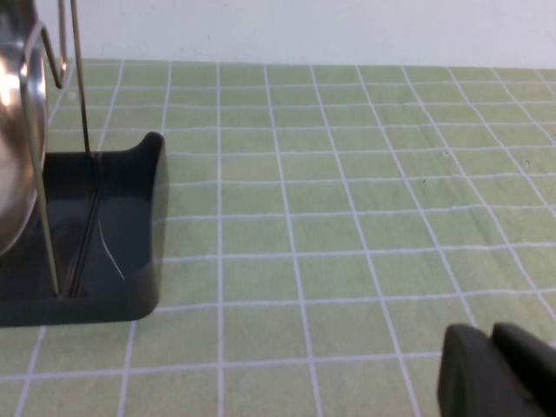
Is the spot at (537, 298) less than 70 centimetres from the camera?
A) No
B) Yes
B)

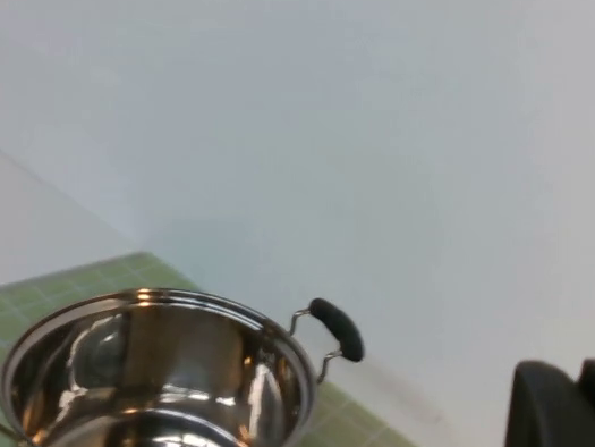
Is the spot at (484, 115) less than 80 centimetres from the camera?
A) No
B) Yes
B)

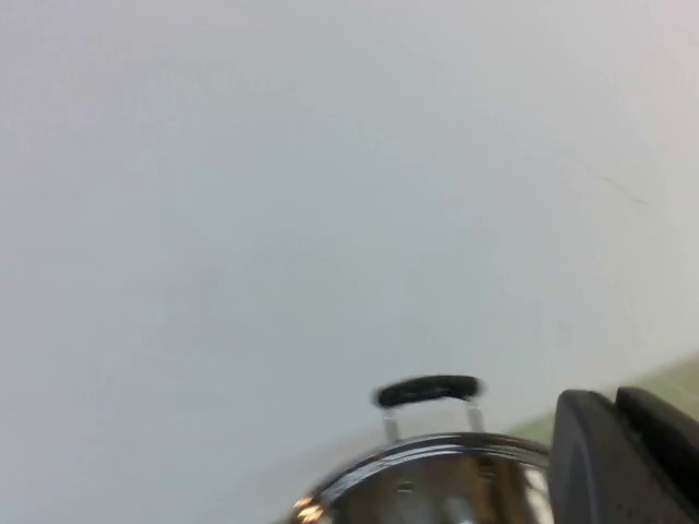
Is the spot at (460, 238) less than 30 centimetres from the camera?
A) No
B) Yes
A)

